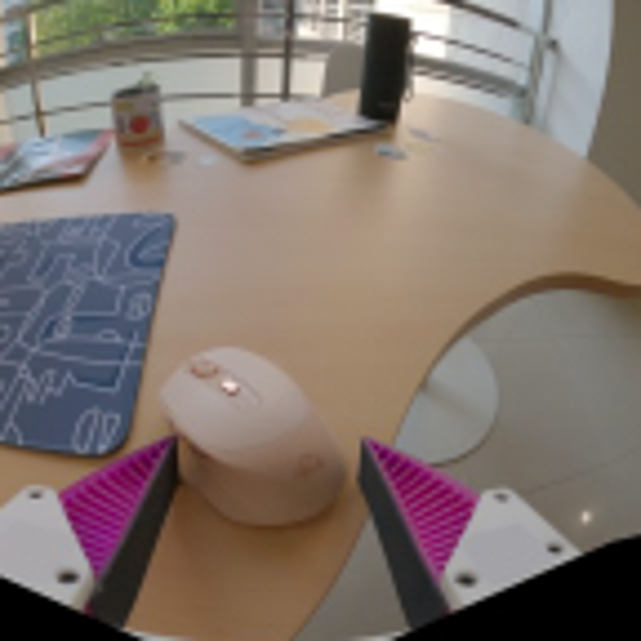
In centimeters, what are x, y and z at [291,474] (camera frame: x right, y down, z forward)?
(-1.2, 7.3, 17.4)

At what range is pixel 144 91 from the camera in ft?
1.40

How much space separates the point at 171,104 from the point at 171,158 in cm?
157.5

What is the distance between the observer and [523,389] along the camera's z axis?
52.65 inches

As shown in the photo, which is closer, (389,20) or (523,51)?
(389,20)

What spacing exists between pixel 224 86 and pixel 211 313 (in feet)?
5.90

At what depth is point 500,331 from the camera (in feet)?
5.05

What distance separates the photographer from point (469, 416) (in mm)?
1230

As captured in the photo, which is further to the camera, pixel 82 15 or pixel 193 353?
pixel 82 15

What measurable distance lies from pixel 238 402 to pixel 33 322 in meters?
0.19

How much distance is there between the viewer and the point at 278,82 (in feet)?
5.30

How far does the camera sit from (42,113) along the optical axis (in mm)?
1465

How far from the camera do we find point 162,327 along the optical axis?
0.846 feet

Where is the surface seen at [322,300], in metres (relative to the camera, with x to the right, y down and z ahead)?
(0.002, -0.015, 0.296)

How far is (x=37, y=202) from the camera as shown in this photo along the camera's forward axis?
35.9 centimetres

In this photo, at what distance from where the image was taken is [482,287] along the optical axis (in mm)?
335

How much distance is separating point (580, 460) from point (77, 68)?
286.8cm

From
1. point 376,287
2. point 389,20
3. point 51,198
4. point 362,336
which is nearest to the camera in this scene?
point 362,336

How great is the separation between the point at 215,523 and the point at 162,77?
2.01 meters

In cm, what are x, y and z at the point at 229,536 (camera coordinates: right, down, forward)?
(-4.2, 10.9, 17.1)

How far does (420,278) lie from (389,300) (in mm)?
46

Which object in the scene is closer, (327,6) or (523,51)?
(327,6)

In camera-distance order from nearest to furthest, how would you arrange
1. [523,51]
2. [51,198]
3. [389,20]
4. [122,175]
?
1. [51,198]
2. [122,175]
3. [389,20]
4. [523,51]
